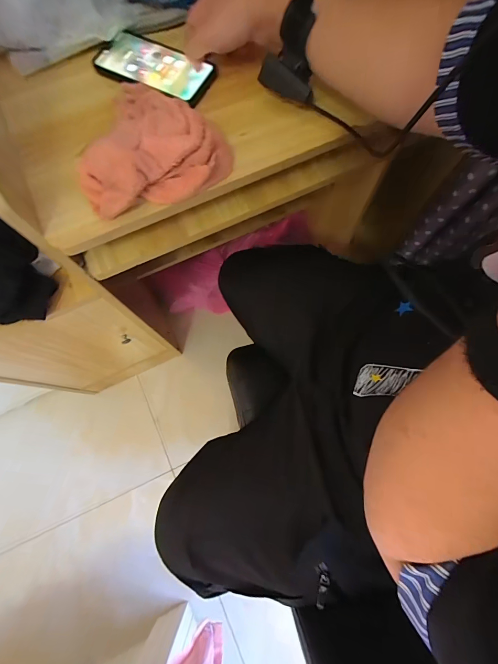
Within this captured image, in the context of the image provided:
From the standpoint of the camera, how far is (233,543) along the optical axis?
416 mm

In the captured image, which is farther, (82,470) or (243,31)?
(82,470)

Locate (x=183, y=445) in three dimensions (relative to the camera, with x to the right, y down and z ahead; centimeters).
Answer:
(-21.9, 37.6, 102.0)

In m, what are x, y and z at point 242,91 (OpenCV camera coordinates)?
(-0.009, -0.341, 0.435)

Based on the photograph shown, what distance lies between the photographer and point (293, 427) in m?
0.510

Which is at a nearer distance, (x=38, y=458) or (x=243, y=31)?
(x=243, y=31)

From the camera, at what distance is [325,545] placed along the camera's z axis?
374 mm

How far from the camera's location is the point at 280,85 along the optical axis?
0.385 meters

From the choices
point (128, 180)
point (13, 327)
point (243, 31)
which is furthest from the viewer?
point (13, 327)

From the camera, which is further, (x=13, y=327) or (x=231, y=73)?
(x=13, y=327)

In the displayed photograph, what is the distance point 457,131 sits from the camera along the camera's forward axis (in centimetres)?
29.3

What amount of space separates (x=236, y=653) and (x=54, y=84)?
137.8cm

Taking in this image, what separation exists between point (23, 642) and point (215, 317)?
113.6 centimetres

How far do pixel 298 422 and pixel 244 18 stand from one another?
561 millimetres

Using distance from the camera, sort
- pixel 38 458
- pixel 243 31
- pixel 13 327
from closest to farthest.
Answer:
pixel 243 31 < pixel 13 327 < pixel 38 458

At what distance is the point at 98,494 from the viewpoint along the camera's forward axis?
97.6 centimetres

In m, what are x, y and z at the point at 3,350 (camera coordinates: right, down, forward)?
(-0.454, 0.033, 0.567)

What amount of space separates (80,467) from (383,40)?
4.132 feet

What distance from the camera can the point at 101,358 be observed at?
798 millimetres

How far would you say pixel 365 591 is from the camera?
350mm

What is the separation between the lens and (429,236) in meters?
0.722

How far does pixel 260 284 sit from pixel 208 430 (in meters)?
0.656

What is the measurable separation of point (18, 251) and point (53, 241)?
0.135m
